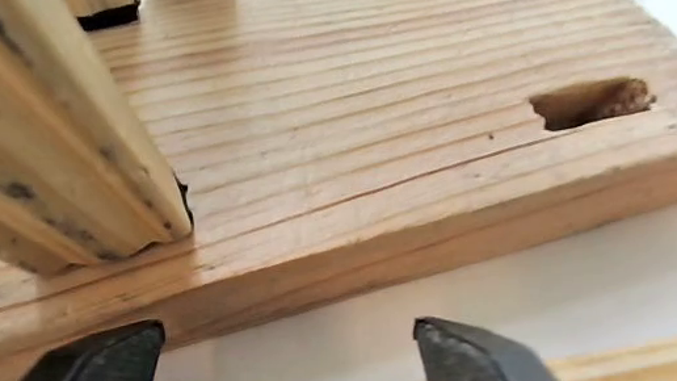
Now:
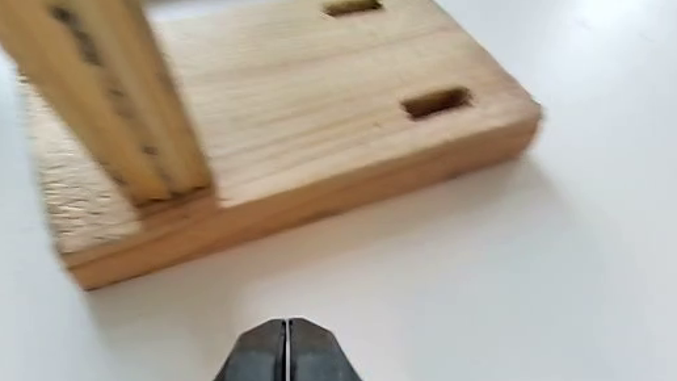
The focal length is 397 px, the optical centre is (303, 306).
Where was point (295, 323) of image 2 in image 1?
on the gripper
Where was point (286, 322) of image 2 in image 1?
on the gripper
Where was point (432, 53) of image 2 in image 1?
[574, 23]
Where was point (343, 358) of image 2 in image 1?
on the gripper
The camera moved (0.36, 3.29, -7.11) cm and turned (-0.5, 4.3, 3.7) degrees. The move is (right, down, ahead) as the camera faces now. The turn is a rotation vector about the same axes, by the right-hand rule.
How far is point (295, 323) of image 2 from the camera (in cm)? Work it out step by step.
Match in image 1: it moves with the camera, so can't triangulate
Estimated depth ≈ 8.2 cm
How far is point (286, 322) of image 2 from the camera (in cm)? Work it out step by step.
Match in image 1: it moves with the camera, so can't triangulate
Estimated depth ≈ 8.6 cm
